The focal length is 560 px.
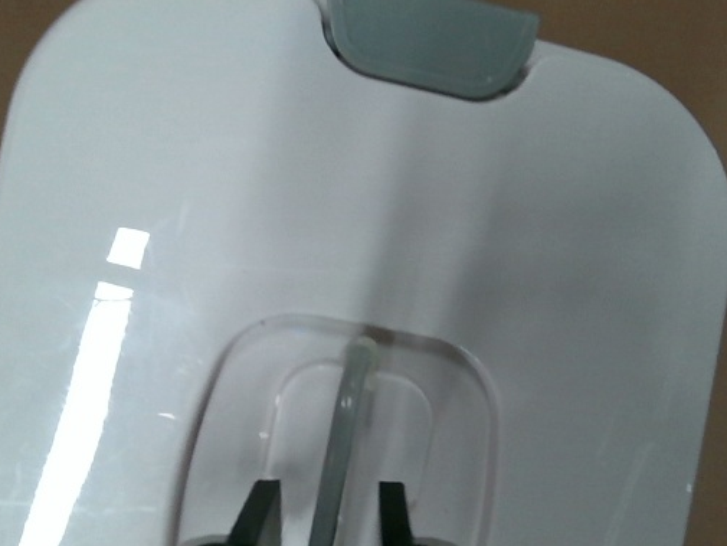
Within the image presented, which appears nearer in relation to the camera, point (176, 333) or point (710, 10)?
point (176, 333)

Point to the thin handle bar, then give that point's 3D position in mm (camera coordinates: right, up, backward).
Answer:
(347, 415), at (-6, -51, -197)

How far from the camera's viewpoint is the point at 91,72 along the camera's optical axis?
0.189 m

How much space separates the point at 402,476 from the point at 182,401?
0.085 m

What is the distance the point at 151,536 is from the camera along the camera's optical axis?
185 millimetres

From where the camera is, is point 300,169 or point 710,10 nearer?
point 300,169

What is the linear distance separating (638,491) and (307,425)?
0.136 m

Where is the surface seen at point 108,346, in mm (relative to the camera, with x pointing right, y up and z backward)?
(-87, -25, -189)

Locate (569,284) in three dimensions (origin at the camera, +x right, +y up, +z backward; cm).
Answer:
(8.0, -0.5, -21.5)

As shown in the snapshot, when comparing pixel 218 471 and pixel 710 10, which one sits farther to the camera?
pixel 710 10

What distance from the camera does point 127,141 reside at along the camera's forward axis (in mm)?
191

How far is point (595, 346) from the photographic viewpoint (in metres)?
0.217

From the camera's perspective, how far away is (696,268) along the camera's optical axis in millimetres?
224

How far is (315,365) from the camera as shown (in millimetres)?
202

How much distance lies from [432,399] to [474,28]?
0.139 m

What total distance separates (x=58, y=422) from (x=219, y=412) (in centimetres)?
5.3

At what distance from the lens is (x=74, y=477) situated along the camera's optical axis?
184mm

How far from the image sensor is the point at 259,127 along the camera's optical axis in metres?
0.198
